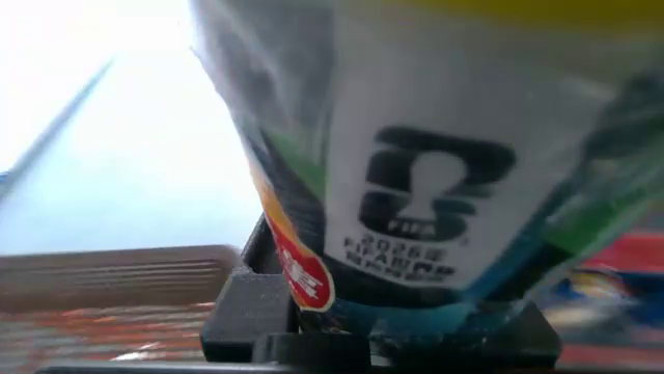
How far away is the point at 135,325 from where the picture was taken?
413 mm

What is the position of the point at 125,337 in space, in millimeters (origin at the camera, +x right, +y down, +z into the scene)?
(-249, 178, 406)

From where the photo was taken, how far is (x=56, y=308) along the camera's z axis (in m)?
0.42

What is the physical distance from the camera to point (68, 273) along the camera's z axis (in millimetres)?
409

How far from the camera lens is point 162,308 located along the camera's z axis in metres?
0.42

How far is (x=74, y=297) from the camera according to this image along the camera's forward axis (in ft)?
1.38

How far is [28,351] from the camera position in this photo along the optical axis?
0.40 m

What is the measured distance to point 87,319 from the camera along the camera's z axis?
42.0cm

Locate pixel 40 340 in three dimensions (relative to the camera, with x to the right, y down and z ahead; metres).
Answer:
(-0.350, 0.183, 0.408)

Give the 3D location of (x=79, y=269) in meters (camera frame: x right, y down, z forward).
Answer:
(-0.304, 0.099, 0.408)

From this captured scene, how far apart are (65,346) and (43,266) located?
0.10m

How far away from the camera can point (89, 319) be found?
42.0 centimetres

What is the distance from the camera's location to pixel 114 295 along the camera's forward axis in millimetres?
421
